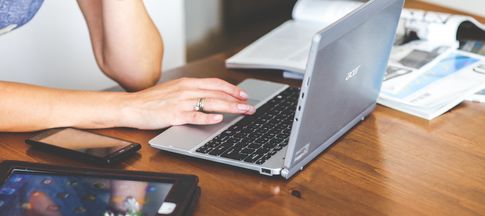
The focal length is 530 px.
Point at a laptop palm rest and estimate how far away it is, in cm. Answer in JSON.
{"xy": [210, 131], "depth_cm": 69.7}
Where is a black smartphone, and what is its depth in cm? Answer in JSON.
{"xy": [84, 144], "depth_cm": 67.0}
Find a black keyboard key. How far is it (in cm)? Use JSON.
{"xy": [254, 115], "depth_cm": 73.6}
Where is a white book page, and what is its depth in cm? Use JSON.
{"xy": [281, 46], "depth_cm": 98.8}
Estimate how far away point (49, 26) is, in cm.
126.4
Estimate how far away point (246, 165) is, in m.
0.616
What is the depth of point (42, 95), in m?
0.720
